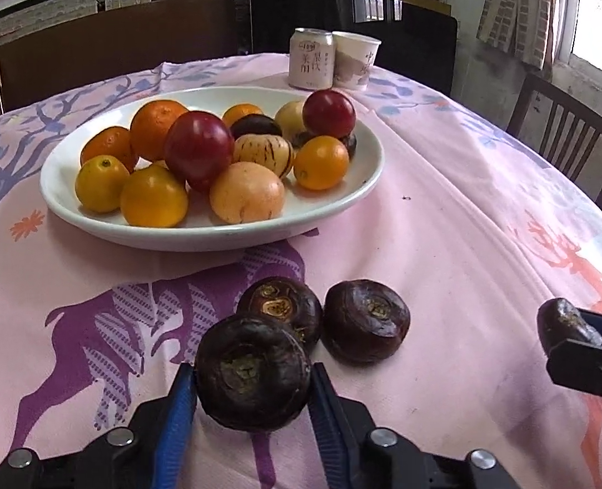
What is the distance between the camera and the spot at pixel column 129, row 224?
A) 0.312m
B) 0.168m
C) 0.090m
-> B) 0.168m
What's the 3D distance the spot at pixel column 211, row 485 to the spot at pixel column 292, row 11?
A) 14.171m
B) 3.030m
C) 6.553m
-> B) 3.030m
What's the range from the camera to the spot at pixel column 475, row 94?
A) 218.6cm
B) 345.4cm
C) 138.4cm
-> C) 138.4cm
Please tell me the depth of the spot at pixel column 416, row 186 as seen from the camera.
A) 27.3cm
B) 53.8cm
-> A) 27.3cm
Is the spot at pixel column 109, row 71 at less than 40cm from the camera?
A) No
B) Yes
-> A) No
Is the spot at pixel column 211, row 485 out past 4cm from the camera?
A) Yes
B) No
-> A) Yes
